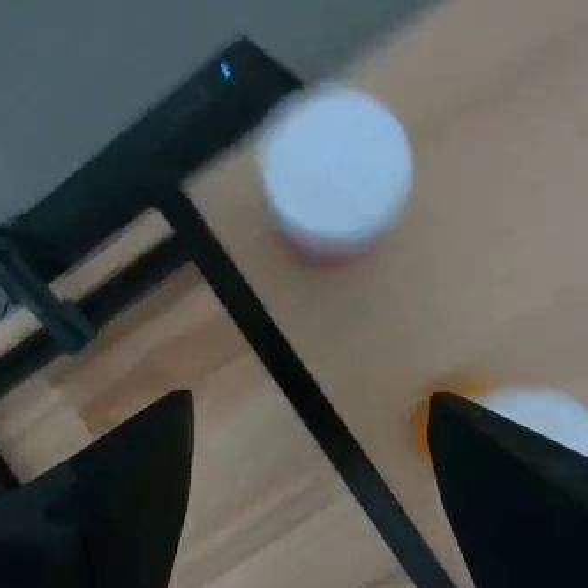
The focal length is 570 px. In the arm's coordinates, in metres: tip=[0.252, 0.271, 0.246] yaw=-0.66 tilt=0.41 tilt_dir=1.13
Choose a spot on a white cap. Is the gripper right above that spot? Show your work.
White cap: pixel (336, 152)
Where the gripper would land: (322, 394)
Offset right in the picture ≈ 0.004 m
Offset up in the picture ≈ 0.064 m
Picture right, in the arm's axes = (cos(yaw), sin(yaw)) = (cos(-0.66), sin(-0.66)) = (0.790, -0.613)
Picture up, in the arm's axes = (-sin(yaw), cos(yaw)) = (0.613, 0.790)
Move = offset right × picture right + offset up × picture up = 0.004 × (0.790, -0.613) + 0.064 × (0.613, 0.790) = (0.042, 0.048) m
Goal = tip + move = (0.252, 0.271) + (0.042, 0.048) = (0.294, 0.319) m
Distance to move = √(0.042² + 0.048²) = 0.064 m
Lined up (within 0.02 m)? 0.064 ≥ 0.02, so no
